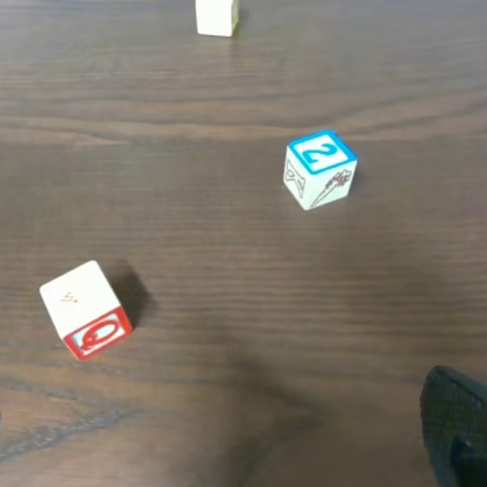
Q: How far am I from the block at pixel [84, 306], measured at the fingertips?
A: 4.8 in
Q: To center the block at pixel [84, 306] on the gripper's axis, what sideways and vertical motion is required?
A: left by 2.2 in and down by 1.6 in
